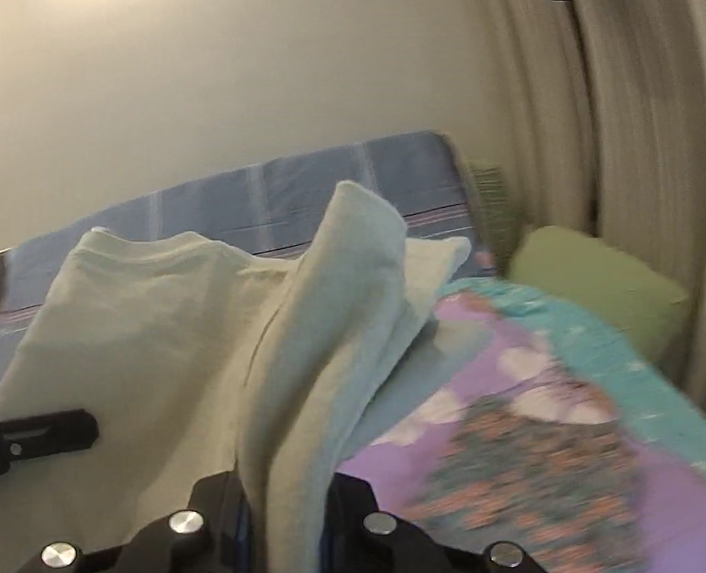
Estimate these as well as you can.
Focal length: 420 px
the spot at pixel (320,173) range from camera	116.9 cm
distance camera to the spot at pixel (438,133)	120.9 cm
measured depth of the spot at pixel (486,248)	110.2 cm
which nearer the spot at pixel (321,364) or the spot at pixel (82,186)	The spot at pixel (321,364)
